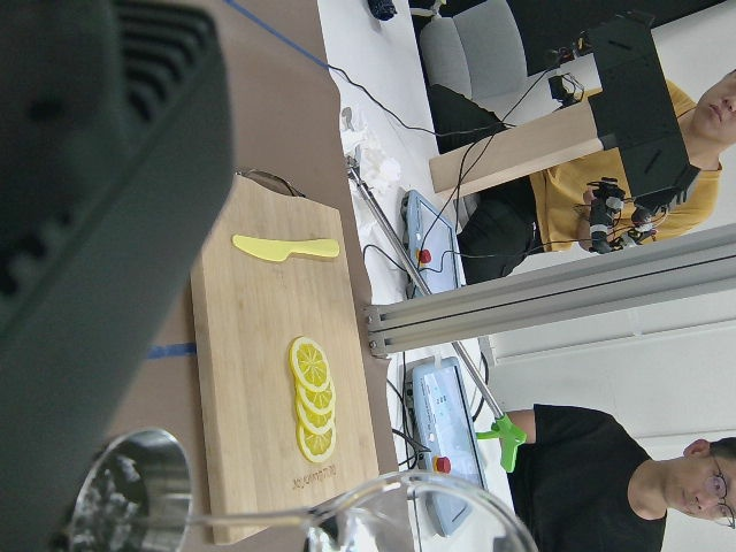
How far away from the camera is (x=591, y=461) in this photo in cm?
144.8

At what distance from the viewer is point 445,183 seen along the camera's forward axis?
133.5 cm

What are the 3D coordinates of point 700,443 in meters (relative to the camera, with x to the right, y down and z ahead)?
(0.870, 0.445, 1.391)

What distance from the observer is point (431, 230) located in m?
1.184

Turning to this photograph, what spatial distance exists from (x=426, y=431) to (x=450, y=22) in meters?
2.054

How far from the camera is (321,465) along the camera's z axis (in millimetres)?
535

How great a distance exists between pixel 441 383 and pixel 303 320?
54.7 centimetres

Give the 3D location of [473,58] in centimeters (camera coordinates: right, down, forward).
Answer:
(46.8, -97.5, 239.8)

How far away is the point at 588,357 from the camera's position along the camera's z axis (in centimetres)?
235.8

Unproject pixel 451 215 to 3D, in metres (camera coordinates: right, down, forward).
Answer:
(0.219, -0.156, 1.420)

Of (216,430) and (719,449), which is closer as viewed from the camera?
(216,430)

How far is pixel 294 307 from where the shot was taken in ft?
1.832

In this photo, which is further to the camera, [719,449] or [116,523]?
[719,449]

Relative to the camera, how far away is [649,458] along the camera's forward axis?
147.5cm

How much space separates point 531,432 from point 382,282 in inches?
31.96

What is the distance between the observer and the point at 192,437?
0.435 meters

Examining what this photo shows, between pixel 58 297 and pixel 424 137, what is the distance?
1.378 metres

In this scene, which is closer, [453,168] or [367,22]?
[367,22]

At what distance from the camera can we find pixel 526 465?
1.512 m

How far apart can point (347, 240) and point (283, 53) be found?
25.8 centimetres

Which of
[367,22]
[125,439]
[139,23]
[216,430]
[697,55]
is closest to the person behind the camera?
[139,23]

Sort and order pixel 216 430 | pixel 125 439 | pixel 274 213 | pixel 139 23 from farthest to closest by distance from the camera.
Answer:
pixel 274 213, pixel 216 430, pixel 125 439, pixel 139 23

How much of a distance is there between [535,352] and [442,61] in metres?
1.388
